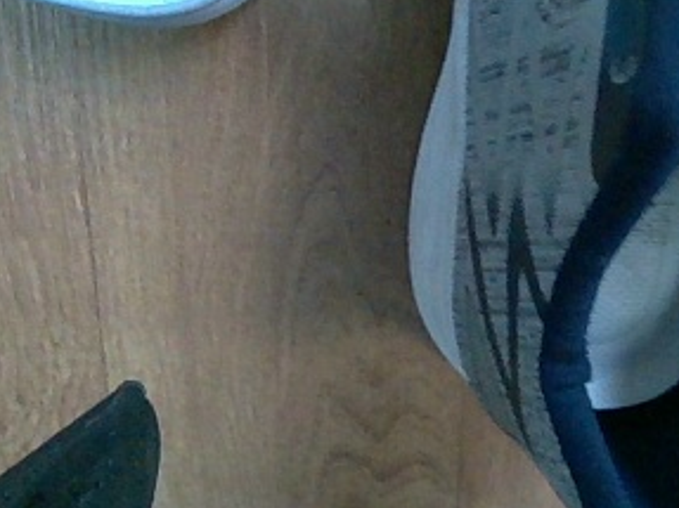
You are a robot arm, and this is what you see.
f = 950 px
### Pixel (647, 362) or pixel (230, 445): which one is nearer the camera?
pixel (647, 362)

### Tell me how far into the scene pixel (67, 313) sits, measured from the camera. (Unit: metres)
0.287

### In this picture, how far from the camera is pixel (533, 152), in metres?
0.170

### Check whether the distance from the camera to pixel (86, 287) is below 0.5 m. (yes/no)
yes

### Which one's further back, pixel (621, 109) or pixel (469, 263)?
pixel (469, 263)

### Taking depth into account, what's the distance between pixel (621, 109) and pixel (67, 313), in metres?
0.196

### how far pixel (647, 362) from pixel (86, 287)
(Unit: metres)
0.163

